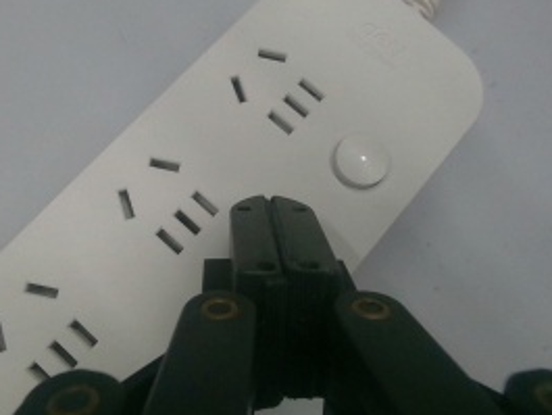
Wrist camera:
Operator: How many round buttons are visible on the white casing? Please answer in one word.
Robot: One
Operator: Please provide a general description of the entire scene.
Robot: A white power strip with several groups of slots and a raised button lies diagonally on a plain, pale surface. The dark jaws of a gripper extend into view from the bottom of the image, positioned over the edge of the strip.
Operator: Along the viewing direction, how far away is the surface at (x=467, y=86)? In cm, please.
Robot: About 13.1 centimetres.
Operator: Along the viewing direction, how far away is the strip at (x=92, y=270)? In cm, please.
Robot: About 10.4 centimetres.
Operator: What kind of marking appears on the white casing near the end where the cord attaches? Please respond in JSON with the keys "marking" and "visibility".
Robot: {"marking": "logo-like emblem", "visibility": "faint"}
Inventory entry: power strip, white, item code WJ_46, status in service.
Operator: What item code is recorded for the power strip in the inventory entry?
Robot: The recorded item code is WJ_46.
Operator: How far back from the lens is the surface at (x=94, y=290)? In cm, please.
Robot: About 10.3 centimetres.
